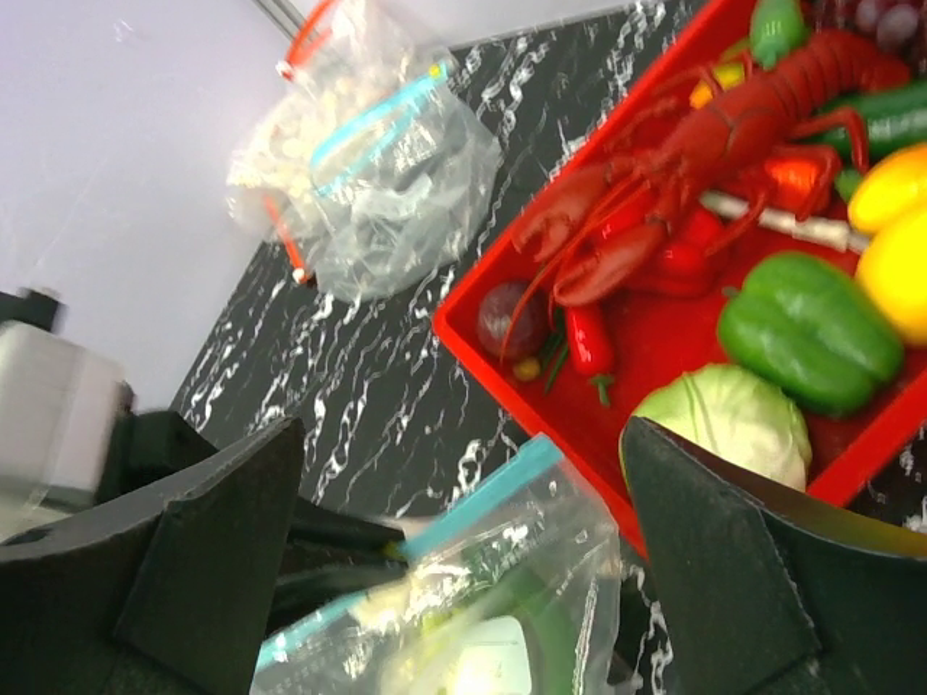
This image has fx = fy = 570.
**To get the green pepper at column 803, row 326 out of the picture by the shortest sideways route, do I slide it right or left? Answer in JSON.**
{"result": "right"}

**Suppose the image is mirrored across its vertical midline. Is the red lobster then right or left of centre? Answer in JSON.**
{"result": "left"}

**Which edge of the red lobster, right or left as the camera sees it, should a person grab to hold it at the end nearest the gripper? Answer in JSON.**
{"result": "left"}

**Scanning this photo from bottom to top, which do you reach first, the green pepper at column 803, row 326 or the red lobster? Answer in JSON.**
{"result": "the green pepper"}

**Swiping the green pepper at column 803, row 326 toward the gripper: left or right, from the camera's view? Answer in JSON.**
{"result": "left"}

